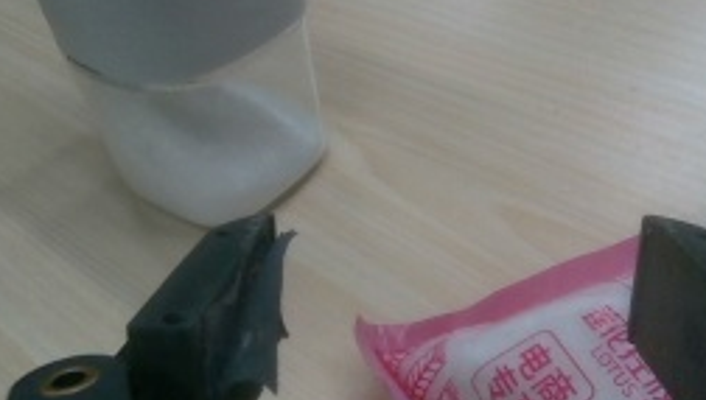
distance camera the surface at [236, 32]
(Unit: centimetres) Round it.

19 centimetres, roughly.

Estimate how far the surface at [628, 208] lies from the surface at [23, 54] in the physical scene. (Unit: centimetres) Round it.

Looks like 32 centimetres.

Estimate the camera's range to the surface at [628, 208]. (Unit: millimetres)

Around 225 millimetres.

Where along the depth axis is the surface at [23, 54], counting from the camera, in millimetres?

Maybe 352 millimetres.

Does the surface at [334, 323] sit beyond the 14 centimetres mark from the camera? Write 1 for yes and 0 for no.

1

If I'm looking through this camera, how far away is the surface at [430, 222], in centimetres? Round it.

Estimated at 23 centimetres.

